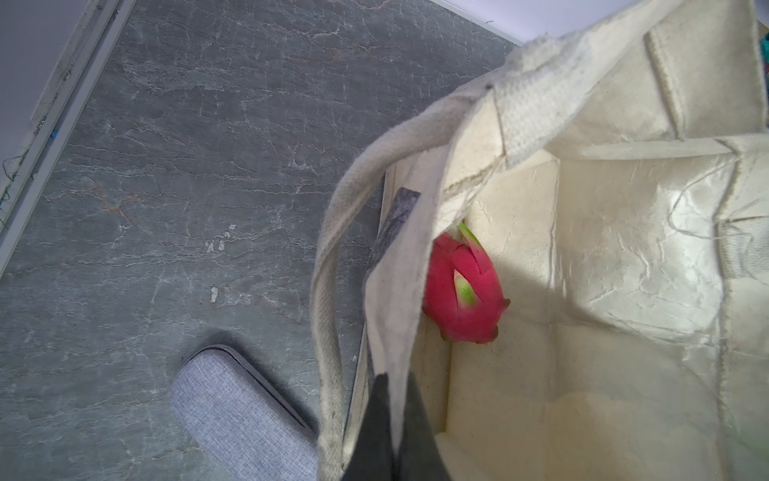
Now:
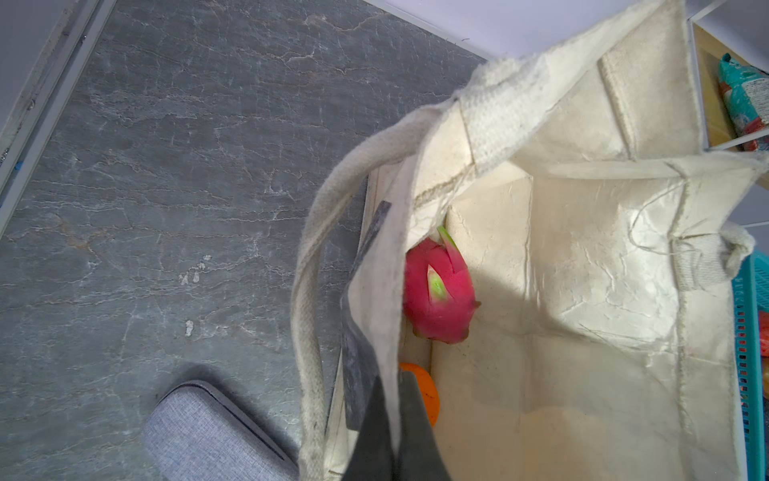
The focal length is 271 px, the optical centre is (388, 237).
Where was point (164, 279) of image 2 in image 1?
[190, 245]
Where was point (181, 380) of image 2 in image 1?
[206, 344]
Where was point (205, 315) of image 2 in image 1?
[230, 283]
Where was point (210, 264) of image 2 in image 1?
[234, 234]
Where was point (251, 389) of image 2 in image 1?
[272, 358]
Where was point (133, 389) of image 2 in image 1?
[160, 351]
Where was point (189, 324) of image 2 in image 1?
[214, 290]
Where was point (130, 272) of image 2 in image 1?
[159, 237]
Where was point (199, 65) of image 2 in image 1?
[227, 38]
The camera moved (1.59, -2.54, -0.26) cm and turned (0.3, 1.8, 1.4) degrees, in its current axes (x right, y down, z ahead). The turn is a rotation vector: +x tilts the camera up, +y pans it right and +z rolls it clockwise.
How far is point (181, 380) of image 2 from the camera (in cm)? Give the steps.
Match in image 1: (206, 344)
Lens distortion: small, but non-square pixels can throw off triangulation
Estimated depth ~ 26.6 cm
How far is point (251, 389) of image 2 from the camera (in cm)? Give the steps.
Match in image 1: (272, 358)
Lens distortion: small, but non-square pixels can throw off triangulation
Estimated depth ~ 28.2 cm
